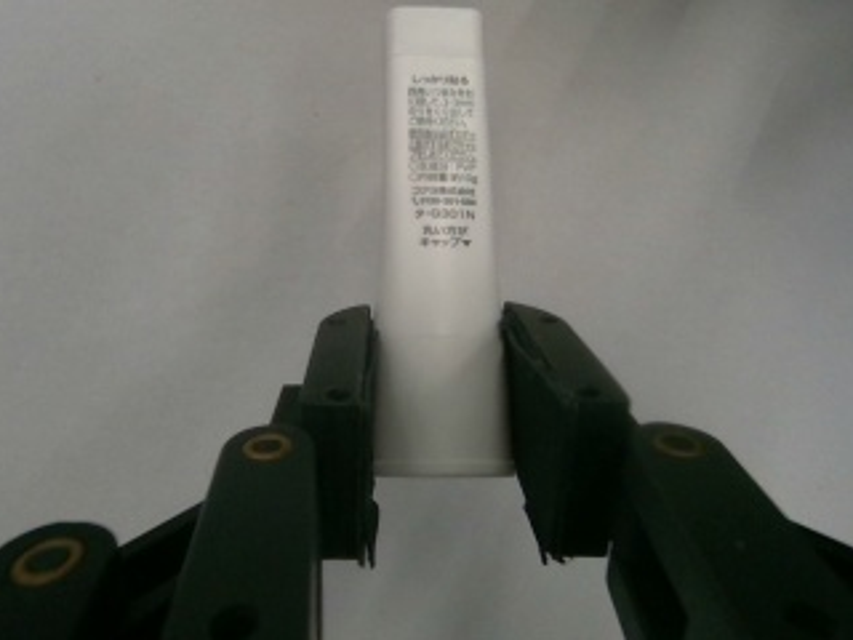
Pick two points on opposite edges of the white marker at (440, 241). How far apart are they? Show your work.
Physical size ≈ 1.6 cm
Edges: (385, 241), (491, 241)
Size in pixels = 491 − 385 = 106 px
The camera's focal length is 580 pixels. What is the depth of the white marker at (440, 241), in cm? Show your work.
Distance = focal length × physical size ÷ size in pixels = 580 × 1.6 ÷ 106 = 8.8 cm
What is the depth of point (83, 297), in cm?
14.2
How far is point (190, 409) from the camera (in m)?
0.137
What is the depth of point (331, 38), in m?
0.170
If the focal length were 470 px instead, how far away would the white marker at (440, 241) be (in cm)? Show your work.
Distance = focal length × physical size ÷ size in pixels = 470 × 1.6 ÷ 106 = 7.1 cm
